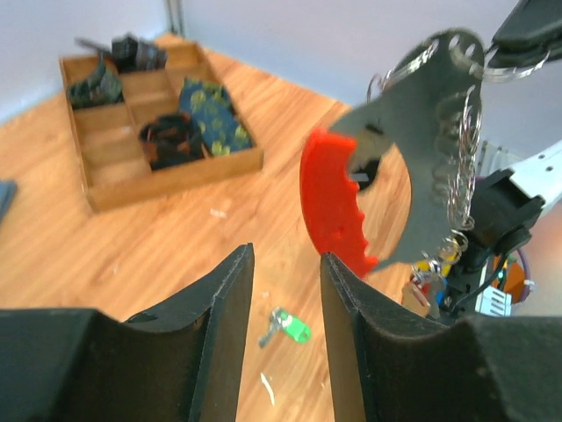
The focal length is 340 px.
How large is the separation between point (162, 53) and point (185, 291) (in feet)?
2.120

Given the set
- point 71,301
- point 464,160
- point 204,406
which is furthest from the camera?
point 71,301

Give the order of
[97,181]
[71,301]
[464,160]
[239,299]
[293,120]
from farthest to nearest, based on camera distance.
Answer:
[293,120] → [97,181] → [71,301] → [464,160] → [239,299]

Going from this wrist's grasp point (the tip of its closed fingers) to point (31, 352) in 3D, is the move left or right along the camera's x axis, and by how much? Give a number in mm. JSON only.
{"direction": "left", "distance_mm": 24}

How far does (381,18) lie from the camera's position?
0.622 metres

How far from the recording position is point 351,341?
2.92 inches

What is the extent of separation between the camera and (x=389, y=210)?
1.815 feet

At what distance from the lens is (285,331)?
415 millimetres

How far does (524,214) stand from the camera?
37.8cm

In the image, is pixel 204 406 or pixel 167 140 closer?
pixel 204 406

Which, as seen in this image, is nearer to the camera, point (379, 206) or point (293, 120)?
point (379, 206)

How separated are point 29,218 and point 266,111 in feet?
1.410

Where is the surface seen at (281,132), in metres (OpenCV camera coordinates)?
(-0.009, -0.152, 0.638)

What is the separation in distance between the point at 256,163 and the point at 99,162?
24.2 cm

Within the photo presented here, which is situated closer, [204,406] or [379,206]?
[204,406]

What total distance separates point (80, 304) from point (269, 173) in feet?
1.066

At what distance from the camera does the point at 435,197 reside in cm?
17.3

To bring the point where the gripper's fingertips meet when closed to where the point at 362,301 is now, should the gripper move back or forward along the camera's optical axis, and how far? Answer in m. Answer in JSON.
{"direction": "back", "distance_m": 0.060}

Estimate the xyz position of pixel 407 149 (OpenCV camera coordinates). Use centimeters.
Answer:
(5.5, -2.9, 15.5)

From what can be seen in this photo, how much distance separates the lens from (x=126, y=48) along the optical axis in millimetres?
611

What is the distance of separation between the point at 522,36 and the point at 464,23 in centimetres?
55.9

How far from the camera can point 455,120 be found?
0.143m

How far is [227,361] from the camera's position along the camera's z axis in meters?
0.095

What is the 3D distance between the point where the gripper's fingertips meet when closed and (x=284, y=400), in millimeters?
287

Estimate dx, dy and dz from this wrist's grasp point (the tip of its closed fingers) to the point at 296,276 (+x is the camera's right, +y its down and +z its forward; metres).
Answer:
(0.014, 0.065, 0.314)

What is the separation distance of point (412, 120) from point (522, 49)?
4.3 centimetres

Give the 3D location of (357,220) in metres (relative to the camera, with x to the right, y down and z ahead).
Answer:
(0.034, 0.003, 0.165)
